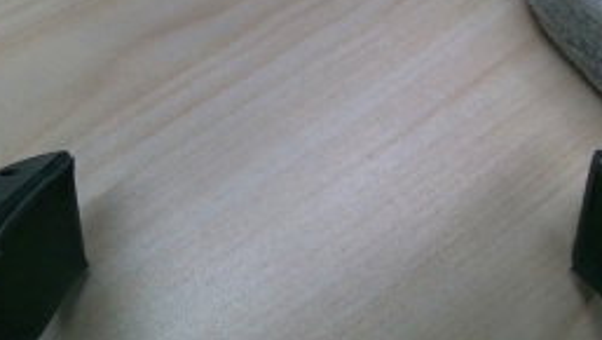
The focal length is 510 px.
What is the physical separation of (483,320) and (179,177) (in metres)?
0.063

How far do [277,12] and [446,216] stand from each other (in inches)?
2.37

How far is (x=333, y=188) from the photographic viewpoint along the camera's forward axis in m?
0.103

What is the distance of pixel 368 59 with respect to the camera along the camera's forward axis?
11.5cm

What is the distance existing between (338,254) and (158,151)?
0.042m

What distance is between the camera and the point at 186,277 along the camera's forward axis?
0.094 metres

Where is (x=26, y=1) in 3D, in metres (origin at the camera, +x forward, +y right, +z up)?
(0.117, -0.067, 0.041)

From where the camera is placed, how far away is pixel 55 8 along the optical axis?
0.117 meters

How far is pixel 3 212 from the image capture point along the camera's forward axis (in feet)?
0.220

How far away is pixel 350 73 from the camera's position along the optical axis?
0.373 feet

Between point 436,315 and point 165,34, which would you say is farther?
point 165,34

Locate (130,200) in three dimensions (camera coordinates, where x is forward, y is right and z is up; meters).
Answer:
(0.100, -0.034, -0.006)

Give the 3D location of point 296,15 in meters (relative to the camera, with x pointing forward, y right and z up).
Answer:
(0.119, -0.001, 0.037)

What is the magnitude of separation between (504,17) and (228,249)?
85 millimetres

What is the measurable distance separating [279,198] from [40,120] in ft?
0.176

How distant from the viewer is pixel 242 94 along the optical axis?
0.110 meters

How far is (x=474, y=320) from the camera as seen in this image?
3.73 inches

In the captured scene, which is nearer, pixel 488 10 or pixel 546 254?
pixel 546 254

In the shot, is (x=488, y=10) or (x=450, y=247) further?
(x=488, y=10)

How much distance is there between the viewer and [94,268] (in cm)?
9.4
